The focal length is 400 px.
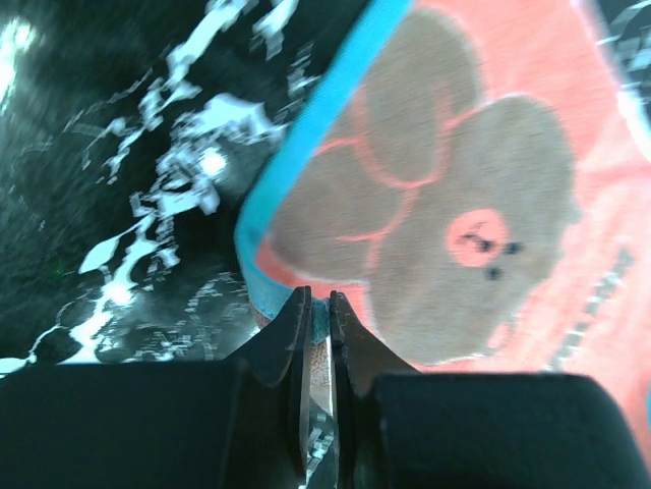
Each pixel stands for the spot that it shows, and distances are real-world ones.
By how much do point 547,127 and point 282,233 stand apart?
0.546 ft

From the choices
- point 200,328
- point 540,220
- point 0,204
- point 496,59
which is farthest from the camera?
point 540,220

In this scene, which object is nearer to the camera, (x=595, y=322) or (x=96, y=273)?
(x=96, y=273)

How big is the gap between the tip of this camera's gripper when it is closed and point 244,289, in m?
0.038

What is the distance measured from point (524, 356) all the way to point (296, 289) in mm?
230

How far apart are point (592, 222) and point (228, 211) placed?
25.3 cm

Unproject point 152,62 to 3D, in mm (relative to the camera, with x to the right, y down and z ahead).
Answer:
(-56, -59, 125)

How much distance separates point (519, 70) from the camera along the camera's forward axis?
19.5cm

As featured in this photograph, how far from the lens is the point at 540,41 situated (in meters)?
0.195

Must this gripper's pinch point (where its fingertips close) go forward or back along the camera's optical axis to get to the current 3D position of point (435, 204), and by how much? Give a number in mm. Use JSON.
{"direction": "forward", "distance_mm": 52}

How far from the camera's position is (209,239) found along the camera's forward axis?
154 millimetres

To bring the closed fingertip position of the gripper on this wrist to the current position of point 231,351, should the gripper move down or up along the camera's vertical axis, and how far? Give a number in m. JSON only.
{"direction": "down", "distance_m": 0.027}

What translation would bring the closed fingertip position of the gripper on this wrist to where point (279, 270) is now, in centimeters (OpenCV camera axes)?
(-1.7, -1.0, 0.8)

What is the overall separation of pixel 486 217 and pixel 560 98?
76 millimetres

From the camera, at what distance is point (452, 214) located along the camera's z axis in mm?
209

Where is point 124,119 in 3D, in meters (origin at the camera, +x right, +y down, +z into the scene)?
(-0.065, -0.041, 0.127)

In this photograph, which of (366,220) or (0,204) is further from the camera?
(366,220)

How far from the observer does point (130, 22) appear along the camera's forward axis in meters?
0.119

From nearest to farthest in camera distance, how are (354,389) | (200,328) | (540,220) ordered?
(354,389) < (200,328) < (540,220)

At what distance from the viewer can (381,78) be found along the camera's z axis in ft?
0.536

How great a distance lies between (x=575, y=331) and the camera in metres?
0.317

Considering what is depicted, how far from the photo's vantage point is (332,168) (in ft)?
0.548

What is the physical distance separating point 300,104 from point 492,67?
0.330ft

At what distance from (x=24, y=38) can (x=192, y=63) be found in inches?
1.77

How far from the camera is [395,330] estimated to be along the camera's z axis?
0.219 metres

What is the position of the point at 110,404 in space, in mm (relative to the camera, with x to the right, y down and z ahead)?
(-17, 13, 31)

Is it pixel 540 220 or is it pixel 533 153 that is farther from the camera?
pixel 540 220
